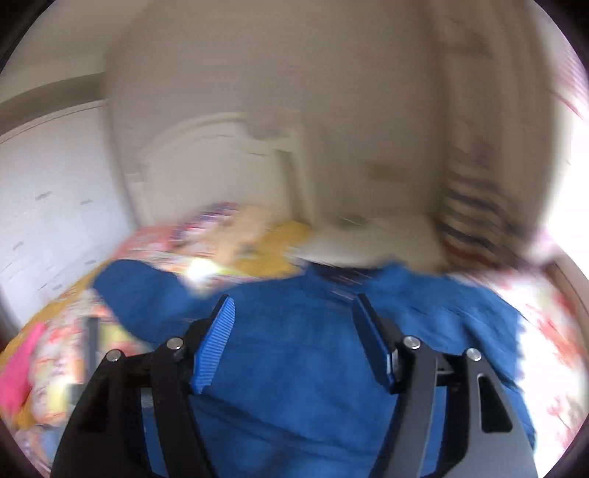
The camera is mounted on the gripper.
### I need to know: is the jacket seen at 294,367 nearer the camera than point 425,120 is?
Yep.

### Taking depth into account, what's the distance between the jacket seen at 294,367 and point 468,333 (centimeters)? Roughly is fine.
Between the jacket seen at 294,367 and point 468,333, the distance is 21 cm.

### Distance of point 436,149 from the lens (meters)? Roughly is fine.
Point 436,149 has a depth from the camera of 0.77 m.

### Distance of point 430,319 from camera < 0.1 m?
Nope.

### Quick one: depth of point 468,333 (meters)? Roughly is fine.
The distance between the lens and point 468,333 is 0.19 m.

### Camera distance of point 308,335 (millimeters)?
The estimated depth of point 308,335 from the camera is 262 mm.

